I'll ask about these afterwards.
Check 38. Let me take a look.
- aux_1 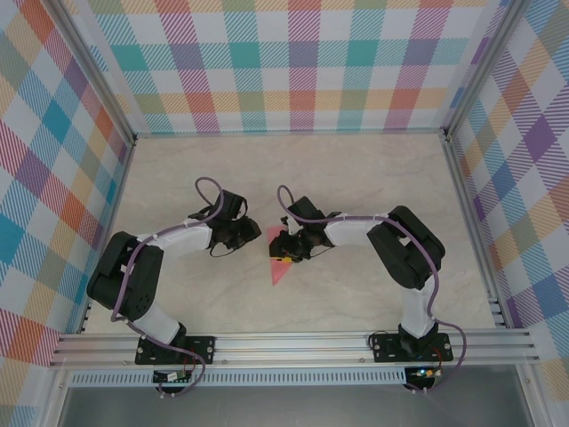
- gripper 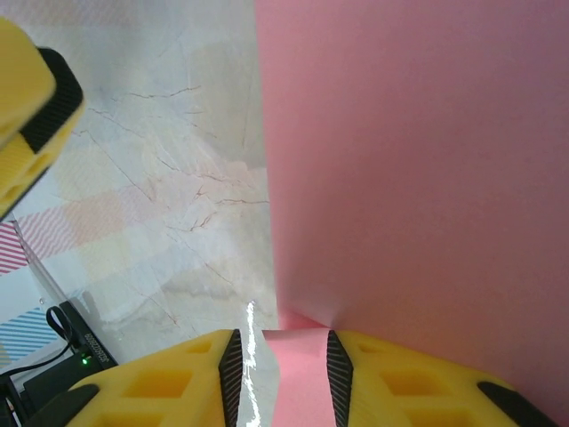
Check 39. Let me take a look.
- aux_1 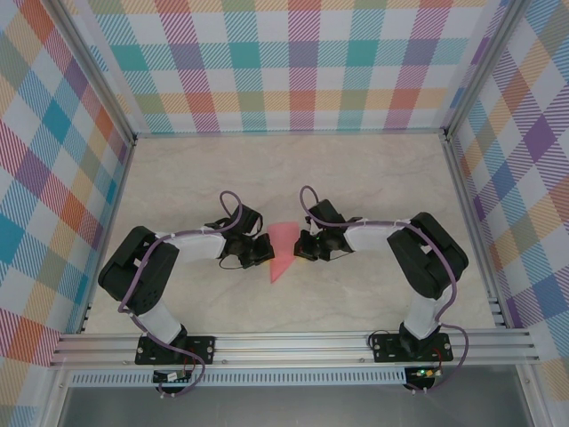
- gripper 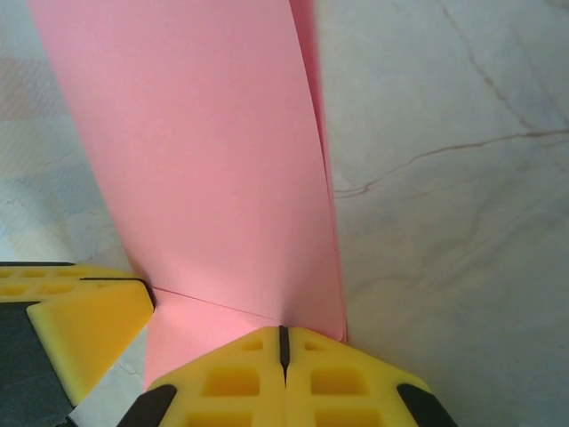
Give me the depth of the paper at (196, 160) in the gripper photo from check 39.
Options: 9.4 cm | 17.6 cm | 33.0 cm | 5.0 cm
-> 9.4 cm
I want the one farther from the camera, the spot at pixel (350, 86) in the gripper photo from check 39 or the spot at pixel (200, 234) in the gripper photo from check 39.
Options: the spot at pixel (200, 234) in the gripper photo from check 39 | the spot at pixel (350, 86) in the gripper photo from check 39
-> the spot at pixel (200, 234) in the gripper photo from check 39
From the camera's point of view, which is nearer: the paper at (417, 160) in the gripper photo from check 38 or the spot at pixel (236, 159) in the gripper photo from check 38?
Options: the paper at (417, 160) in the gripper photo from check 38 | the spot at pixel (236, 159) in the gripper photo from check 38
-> the paper at (417, 160) in the gripper photo from check 38
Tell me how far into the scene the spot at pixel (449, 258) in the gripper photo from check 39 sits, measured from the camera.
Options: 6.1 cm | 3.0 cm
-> 6.1 cm
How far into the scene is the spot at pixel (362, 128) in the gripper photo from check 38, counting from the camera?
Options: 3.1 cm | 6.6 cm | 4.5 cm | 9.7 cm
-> 6.6 cm
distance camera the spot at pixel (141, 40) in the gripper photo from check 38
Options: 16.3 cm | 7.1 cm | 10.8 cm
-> 10.8 cm
